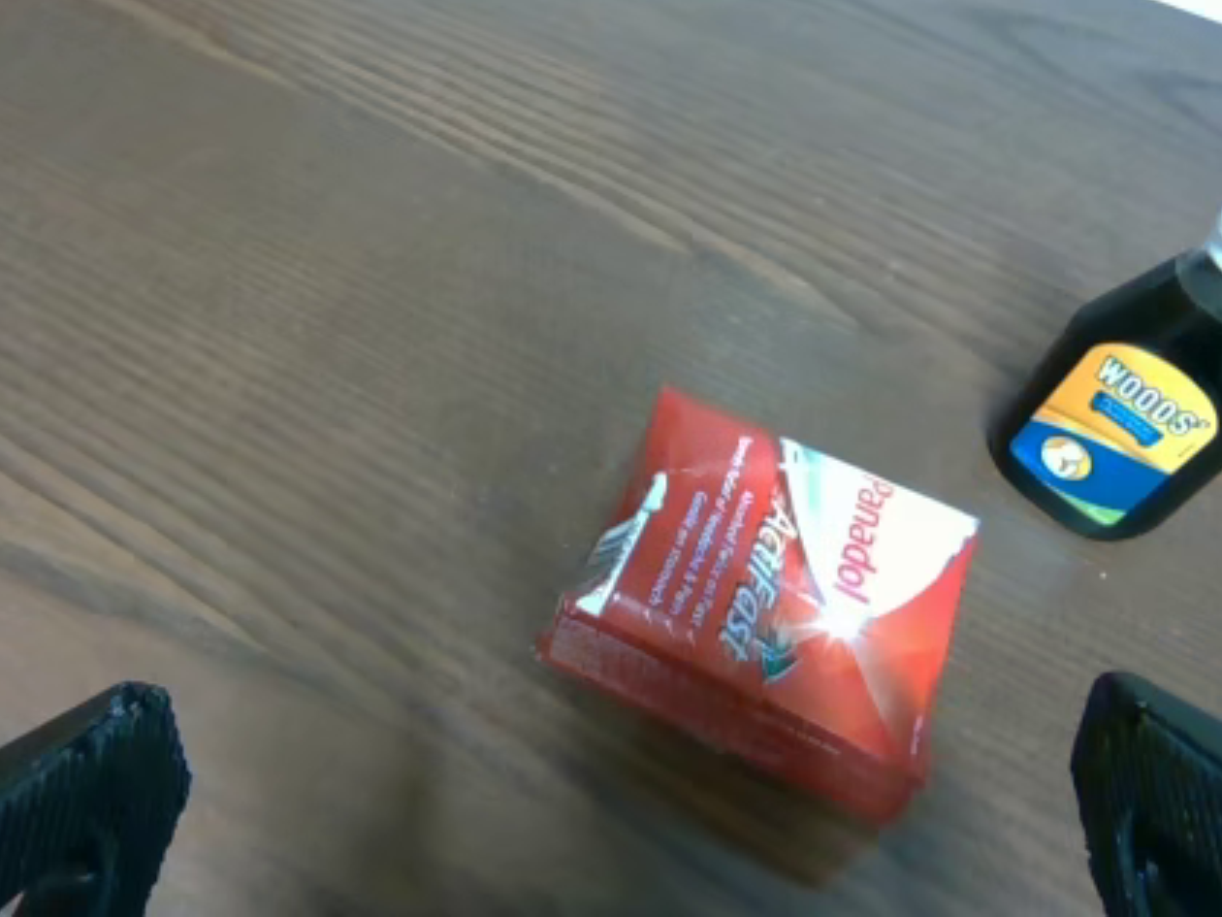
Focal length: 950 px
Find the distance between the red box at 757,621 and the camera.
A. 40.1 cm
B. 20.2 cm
B
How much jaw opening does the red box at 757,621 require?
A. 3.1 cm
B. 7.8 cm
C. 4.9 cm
B
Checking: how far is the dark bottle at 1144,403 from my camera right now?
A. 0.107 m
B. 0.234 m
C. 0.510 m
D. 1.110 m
B
